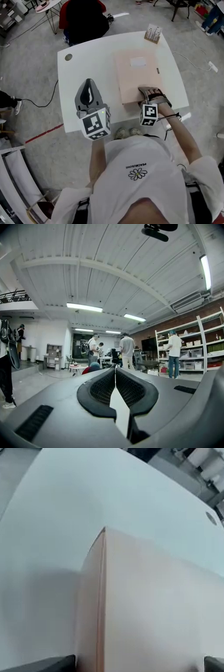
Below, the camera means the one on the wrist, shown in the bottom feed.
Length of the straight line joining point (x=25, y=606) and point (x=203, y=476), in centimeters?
Just about 450.5 centimeters.
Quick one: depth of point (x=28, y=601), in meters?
Roughly 0.135 meters.
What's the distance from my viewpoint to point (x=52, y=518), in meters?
0.187 meters, roughly.
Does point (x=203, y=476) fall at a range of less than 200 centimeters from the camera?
no
